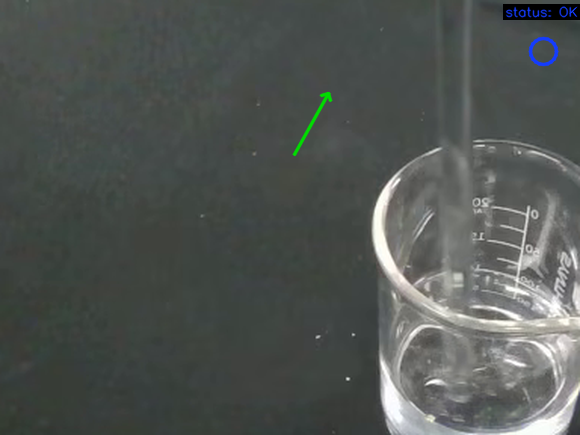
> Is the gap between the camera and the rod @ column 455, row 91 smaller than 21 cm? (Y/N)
N.
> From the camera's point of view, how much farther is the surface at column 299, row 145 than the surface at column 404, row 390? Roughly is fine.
Around 13 cm.
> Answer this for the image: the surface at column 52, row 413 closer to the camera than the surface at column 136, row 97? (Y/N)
Y.
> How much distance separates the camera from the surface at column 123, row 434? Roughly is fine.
Around 32 cm.
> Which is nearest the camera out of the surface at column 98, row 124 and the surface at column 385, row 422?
The surface at column 385, row 422.
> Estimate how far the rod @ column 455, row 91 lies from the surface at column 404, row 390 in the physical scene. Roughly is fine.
Around 19 cm.
